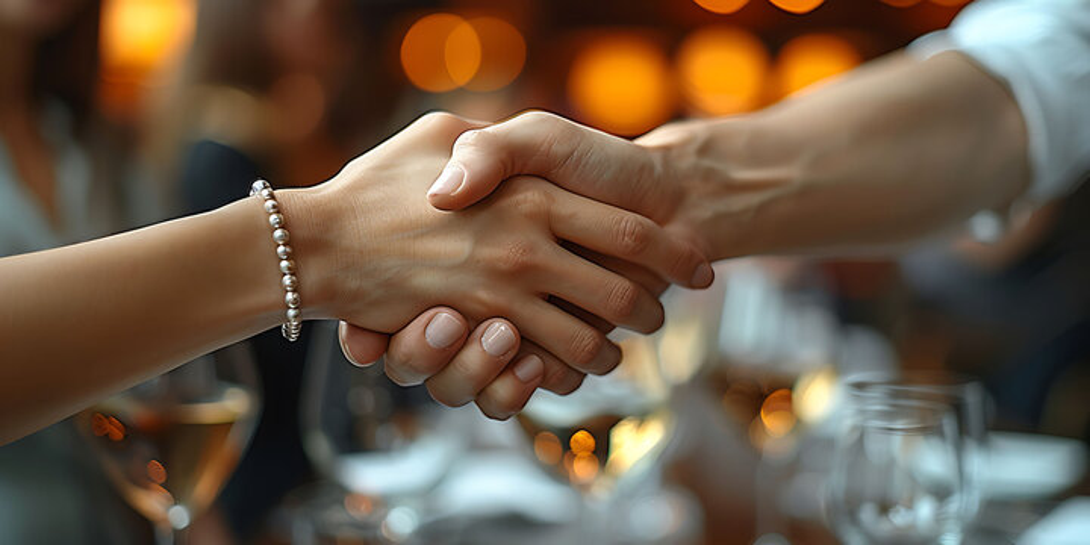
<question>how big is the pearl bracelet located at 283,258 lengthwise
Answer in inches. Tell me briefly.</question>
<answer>It measures roughly 2.4 in.</answer>
